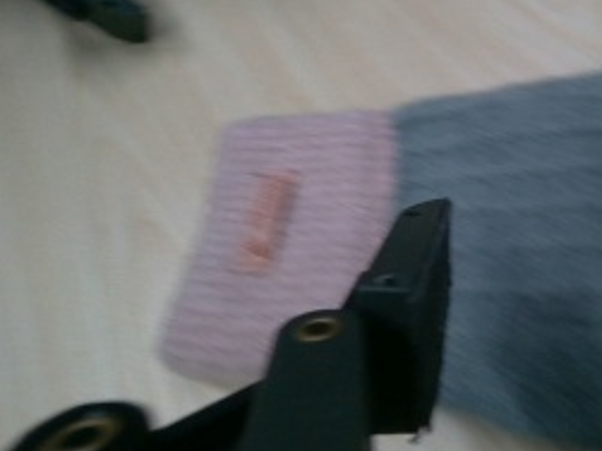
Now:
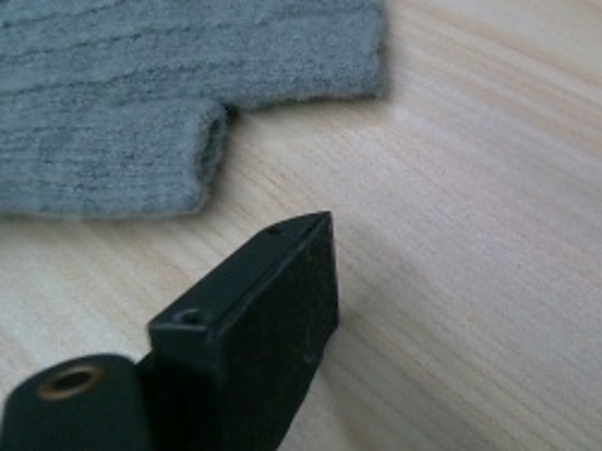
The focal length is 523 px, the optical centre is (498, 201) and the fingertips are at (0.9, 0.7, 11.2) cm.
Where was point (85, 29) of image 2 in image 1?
[519, 236]
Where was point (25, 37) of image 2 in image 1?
[472, 233]
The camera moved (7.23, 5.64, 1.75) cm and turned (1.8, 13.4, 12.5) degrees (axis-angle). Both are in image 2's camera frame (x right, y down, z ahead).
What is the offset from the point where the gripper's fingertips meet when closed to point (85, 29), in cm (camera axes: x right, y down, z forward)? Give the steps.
Same point in image 1: (519, 236)
Lens distortion: small
With the camera's turn undone = (519, 236) rotated by (-1.8, -13.4, -12.5) degrees = (405, 261)
Parallax in x = 405 - 85 = 320 px
Pixels from centre = 405 - 498 = -93 px
Depth = (focal length * move right - pixels from centre * move ahead) / parallax = (523 * 7.23 - (-93) * 1.75) / 320 = (3781.29 - (-162.75)) / 320 = 3944.04 / 320 = 12.3 cm
Right of the camera = (x - centre x) * depth / focal length = (85 - 498) * 12.3 / 523 = -9.7 cm
Down from the camera = (y - centre y) * depth / focal length = (29 - 201) * 12.3 / 523 = -4.0 cm
From the fingertips = (right, down, depth) - fingertips = (-9.7, -4.0, 12.3) - (0.9, 0.7, 11.2) = (-10.6, -4.7, 1.1) cm
Between the fingers? no
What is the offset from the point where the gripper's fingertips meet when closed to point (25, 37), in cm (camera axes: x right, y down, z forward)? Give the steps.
Same point in image 1: (472, 233)
Lens distortion: small
With the camera's turn undone = (472, 233) rotated by (-1.8, -13.4, -12.5) degrees = (356, 270)
Parallax in x = 356 - 25 = 331 px
Pixels from centre = 356 - 498 = -142 px
Depth = (focal length * move right - pixels from centre * move ahead) / parallax = (523 * 7.23 - (-142) * 1.75) / 331 = (3781.29 - (-248.5)) / 331 = 4029.79 / 331 = 12.2 cm
Right of the camera = (x - centre x) * depth / focal length = (25 - 498) * 12.2 / 523 = -11.0 cm
Down from the camera = (y - centre y) * depth / focal length = (37 - 201) * 12.2 / 523 = -3.8 cm
From the fingertips = (right, down, depth) - fingertips = (-11.0, -3.8, 12.2) - (0.9, 0.7, 11.2) = (-11.9, -4.5, 1.0) cm
Between the fingers? no
